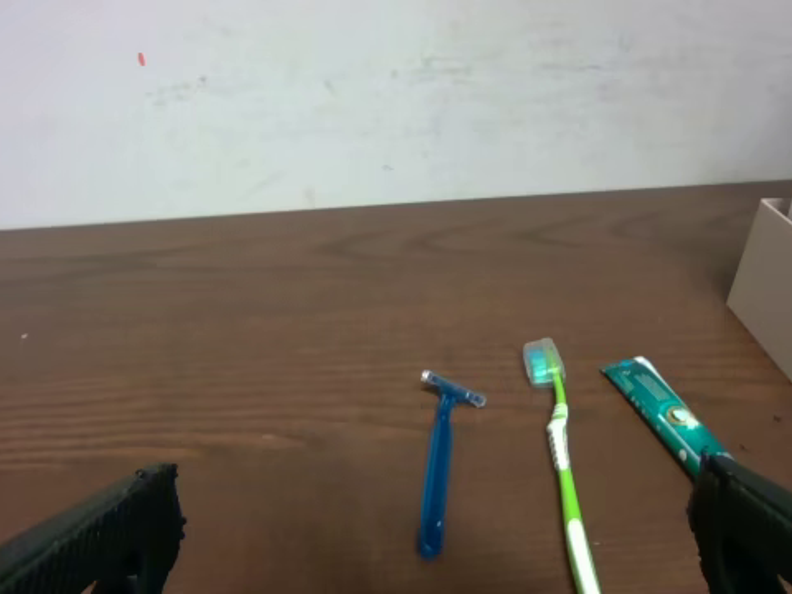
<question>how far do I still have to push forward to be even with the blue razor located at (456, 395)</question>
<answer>0.215 m.</answer>
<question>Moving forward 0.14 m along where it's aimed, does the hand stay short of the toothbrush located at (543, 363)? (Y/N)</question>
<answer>Y.</answer>
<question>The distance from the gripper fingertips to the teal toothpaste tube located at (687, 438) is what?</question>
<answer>0.254 m.</answer>
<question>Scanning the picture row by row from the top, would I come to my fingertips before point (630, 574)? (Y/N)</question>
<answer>Y.</answer>
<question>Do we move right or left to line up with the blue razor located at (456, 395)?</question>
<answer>Right.</answer>
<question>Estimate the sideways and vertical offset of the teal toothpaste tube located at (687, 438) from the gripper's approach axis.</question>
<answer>Right by 0.147 m and down by 0.128 m.</answer>
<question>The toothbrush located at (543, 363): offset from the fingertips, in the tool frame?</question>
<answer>Right by 0.080 m, down by 0.125 m and forward by 0.233 m.</answer>
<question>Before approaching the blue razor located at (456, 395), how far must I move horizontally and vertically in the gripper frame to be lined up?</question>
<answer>Right by 0.021 m and down by 0.138 m.</answer>
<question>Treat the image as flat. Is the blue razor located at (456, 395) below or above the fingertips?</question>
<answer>Above.</answer>
